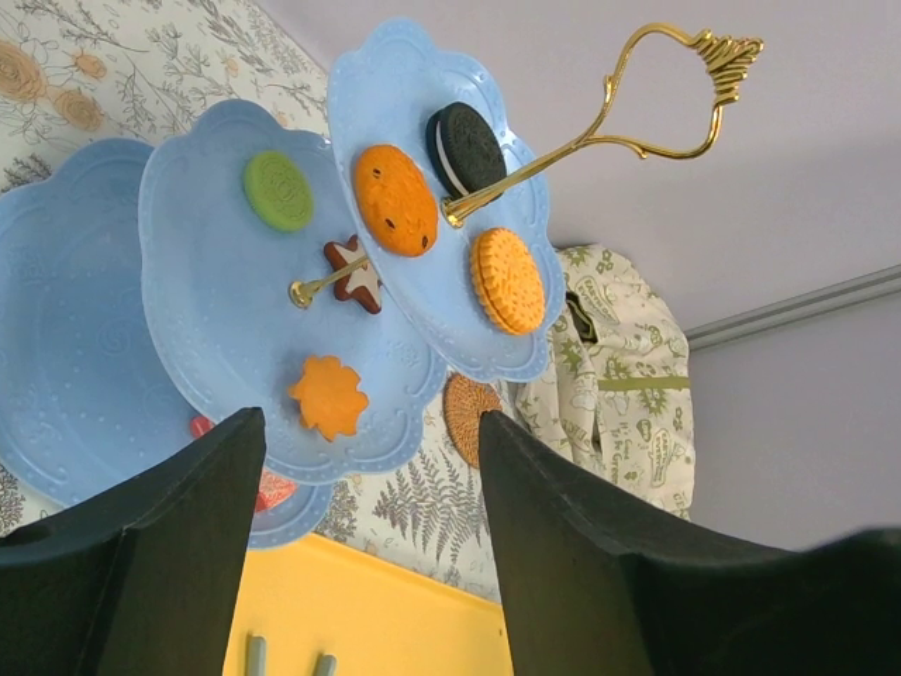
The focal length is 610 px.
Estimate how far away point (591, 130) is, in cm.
21.7
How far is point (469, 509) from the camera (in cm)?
55.0
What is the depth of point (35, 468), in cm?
28.0
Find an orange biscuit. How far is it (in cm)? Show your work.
Pixel: (397, 203)
Endpoints: (368, 148), (421, 254)
Size in pixels = sqrt((421 - 368)**2 + (254 - 148)**2) = 119 px
True size ~ 4.3 cm
Distance = focal length * true size / size in pixels = 610 * 4.3 / 119 = 22.0 cm
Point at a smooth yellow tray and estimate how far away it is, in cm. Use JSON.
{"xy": [331, 602], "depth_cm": 39.7}
